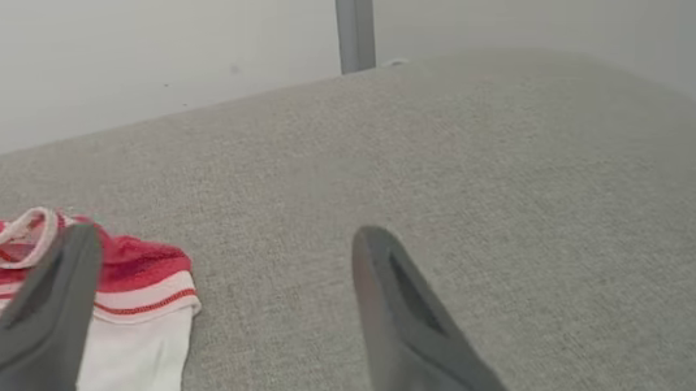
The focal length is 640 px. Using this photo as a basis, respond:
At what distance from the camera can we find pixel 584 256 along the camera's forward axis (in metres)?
0.257

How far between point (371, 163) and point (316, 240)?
6.1cm

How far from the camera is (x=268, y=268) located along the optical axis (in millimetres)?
258

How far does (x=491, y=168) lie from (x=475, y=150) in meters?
0.016

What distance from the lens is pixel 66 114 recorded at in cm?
51.1

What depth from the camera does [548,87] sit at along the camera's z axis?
37.6 centimetres

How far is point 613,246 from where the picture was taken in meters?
0.262

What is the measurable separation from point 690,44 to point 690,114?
0.499 metres

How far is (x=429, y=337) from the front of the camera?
89mm

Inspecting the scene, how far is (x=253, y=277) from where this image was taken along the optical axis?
255mm

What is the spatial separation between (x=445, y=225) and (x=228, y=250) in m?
0.089

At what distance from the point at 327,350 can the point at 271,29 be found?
374 mm

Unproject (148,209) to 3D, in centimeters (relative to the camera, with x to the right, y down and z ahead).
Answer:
(-9.3, 0.8, 29.5)

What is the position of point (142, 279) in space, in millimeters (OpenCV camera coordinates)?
(-76, 32, 235)

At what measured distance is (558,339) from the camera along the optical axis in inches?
8.87

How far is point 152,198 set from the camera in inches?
12.00

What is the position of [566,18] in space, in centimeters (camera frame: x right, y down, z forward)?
(21.9, -18.1, 69.4)

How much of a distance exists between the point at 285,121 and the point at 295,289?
137 mm
